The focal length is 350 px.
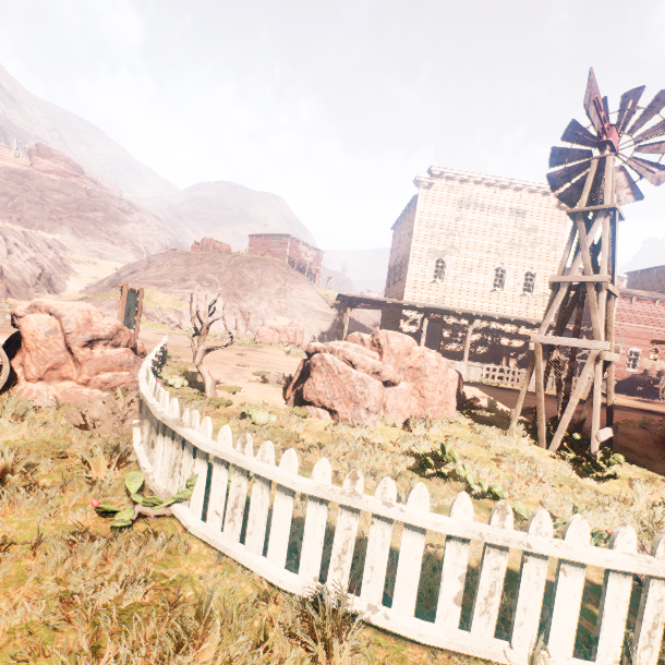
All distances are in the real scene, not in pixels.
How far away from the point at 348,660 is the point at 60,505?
2.92m

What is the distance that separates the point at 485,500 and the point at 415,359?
14.1 ft

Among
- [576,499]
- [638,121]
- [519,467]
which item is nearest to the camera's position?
[576,499]

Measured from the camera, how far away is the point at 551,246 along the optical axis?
22.8m

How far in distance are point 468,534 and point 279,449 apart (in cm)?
342

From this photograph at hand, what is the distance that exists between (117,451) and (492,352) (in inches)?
848

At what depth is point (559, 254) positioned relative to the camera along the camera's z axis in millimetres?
22777

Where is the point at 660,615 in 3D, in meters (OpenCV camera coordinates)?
(2.05, 1.77, 2.13)

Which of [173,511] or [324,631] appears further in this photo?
[173,511]

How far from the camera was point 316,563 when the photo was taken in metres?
2.54

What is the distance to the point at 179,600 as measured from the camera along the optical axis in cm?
231

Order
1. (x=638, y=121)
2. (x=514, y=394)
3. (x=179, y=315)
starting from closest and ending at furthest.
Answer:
1. (x=638, y=121)
2. (x=514, y=394)
3. (x=179, y=315)

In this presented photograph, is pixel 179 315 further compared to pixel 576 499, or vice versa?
pixel 179 315

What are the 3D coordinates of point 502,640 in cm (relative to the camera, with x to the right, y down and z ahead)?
(111, 201, 224)

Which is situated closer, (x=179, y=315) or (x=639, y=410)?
(x=639, y=410)

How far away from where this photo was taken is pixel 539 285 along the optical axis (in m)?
22.7

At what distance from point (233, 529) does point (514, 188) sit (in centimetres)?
2578

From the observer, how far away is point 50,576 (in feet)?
8.04

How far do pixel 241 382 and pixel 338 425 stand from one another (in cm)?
453

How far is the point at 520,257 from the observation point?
22740 millimetres

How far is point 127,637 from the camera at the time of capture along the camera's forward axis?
6.76 feet

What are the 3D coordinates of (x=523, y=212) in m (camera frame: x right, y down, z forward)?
(12.52, -7.86, 22.67)

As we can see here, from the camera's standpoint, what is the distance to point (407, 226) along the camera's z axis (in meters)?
24.8
